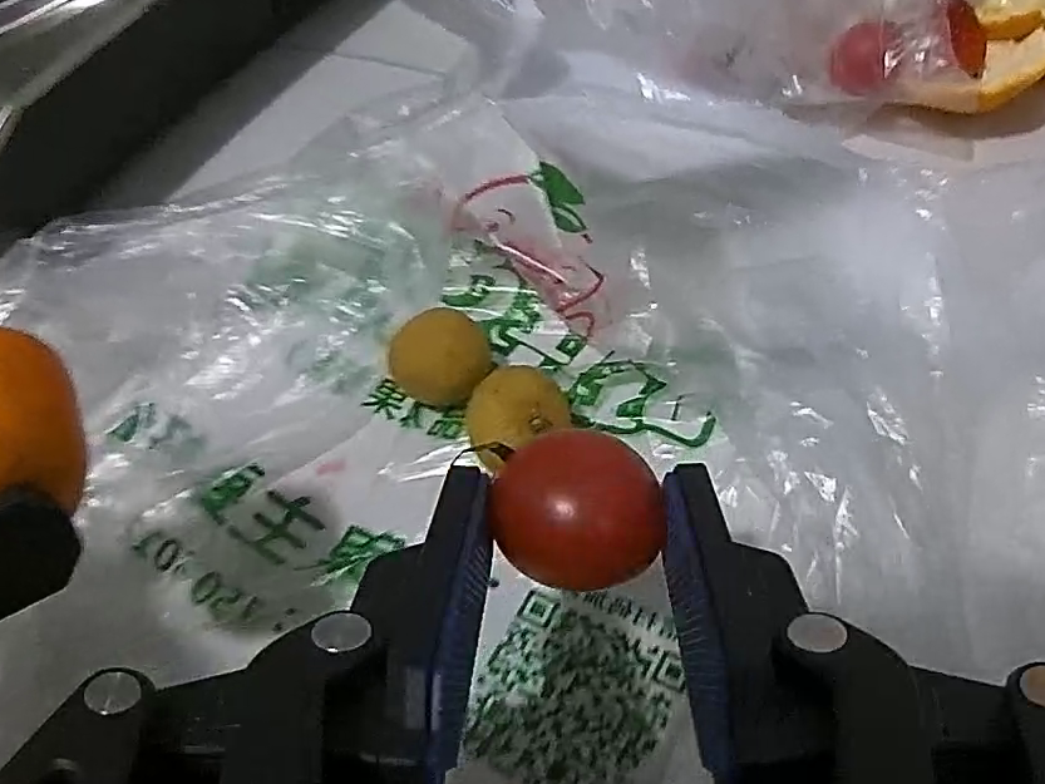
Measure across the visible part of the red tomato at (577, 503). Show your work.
Real span ≈ 2.5 cm
Edge pixels: (577, 429), (577, 590)
Apparent span = 590 - 429 = 161 px
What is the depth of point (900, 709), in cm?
6.4
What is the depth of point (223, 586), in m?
0.171
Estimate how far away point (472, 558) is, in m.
0.099
